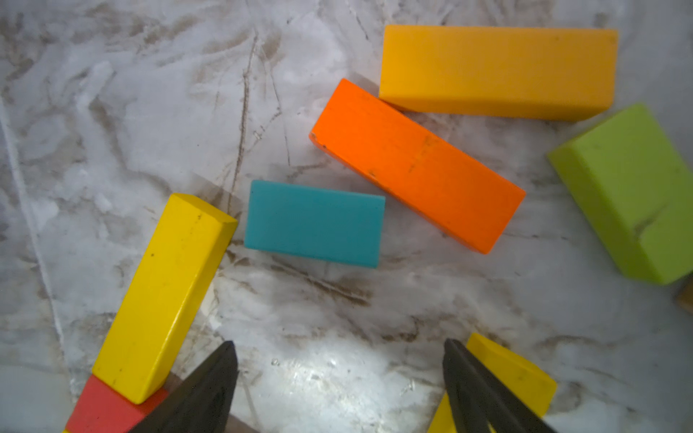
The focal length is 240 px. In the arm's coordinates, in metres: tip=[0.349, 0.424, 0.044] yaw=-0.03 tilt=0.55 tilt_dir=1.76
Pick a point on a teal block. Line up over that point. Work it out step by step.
Teal block: at (314, 222)
Where the gripper would land: (349, 331)
Error right in the picture ≈ -0.013 m
Error up in the picture ≈ 0.048 m
Picture right, in the arm's axes = (cos(yaw), sin(yaw)) = (cos(-0.03), sin(-0.03)) = (1.000, -0.030)
Picture up, in the arm's axes = (-sin(yaw), cos(yaw)) = (0.030, 1.000)
Move = error right * picture right + error up * picture up = -0.013 * (1.000, -0.030) + 0.048 * (0.030, 1.000) = (-0.012, 0.048) m
New position = tip + move = (0.349, 0.424) + (-0.012, 0.048) = (0.337, 0.472) m
Distance to move = sqrt((-0.012)^2 + 0.048^2) = 0.049 m
Lined up to begin with (within 0.02 m)? 0.049 >= 0.02, so no
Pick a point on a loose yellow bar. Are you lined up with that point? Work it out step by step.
Loose yellow bar: at (516, 374)
Where the gripper would land: (349, 331)
Error right in the picture ≈ 0.067 m
Error up in the picture ≈ -0.007 m
Picture right, in the arm's axes = (cos(yaw), sin(yaw)) = (cos(-0.03), sin(-0.03)) = (1.000, -0.030)
Picture up, in the arm's axes = (-sin(yaw), cos(yaw)) = (0.030, 1.000)
Move = error right * picture right + error up * picture up = 0.067 * (1.000, -0.030) + (-0.007) * (0.030, 1.000) = (0.067, -0.009) m
New position = tip + move = (0.349, 0.424) + (0.067, -0.009) = (0.416, 0.415) m
Distance to move = sqrt(0.067^2 + (-0.009)^2) = 0.068 m
Lined up (within 0.02 m)? 0.068 >= 0.02, so no
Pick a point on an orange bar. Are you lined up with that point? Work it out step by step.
Orange bar: at (416, 165)
Where the gripper would land: (349, 331)
Error right in the picture ≈ 0.030 m
Error up in the picture ≈ 0.070 m
Picture right, in the arm's axes = (cos(yaw), sin(yaw)) = (cos(-0.03), sin(-0.03)) = (1.000, -0.030)
Picture up, in the arm's axes = (-sin(yaw), cos(yaw)) = (0.030, 1.000)
Move = error right * picture right + error up * picture up = 0.030 * (1.000, -0.030) + 0.070 * (0.030, 1.000) = (0.032, 0.069) m
New position = tip + move = (0.349, 0.424) + (0.032, 0.069) = (0.381, 0.493) m
Distance to move = sqrt(0.032^2 + 0.069^2) = 0.076 m
Lined up (within 0.02 m)? 0.076 >= 0.02, so no
